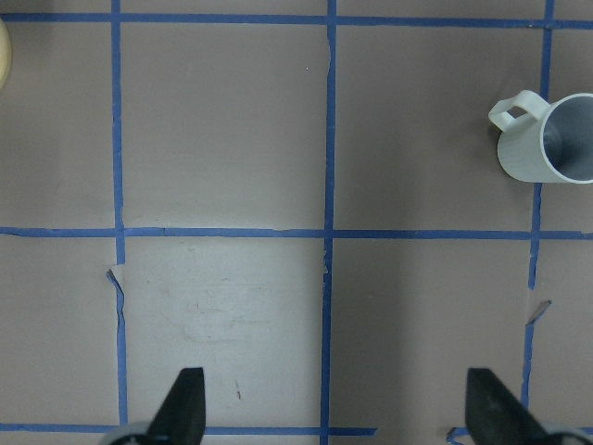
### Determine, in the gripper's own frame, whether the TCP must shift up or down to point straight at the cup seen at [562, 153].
up

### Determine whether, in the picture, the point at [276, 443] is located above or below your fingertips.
below

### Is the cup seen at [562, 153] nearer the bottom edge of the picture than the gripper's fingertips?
no

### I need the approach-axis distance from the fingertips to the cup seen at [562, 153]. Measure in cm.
33.5

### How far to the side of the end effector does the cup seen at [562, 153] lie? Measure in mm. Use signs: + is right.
280

